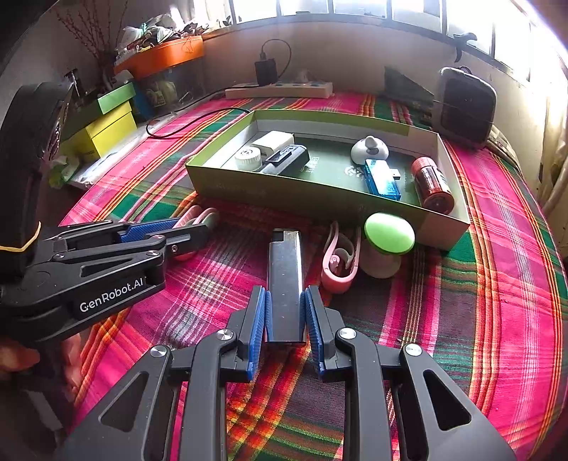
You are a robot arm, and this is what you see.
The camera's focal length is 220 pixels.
Q1. To get the silver lighter seen at (285, 277) over to the green round cap seen at (389, 234), would it have to go right or left in the image?
A: left B: right
A1. B

Q2. Quick check: is the silver lighter seen at (285, 277) more than 4 cm wide?
A: Yes B: No
A2. B

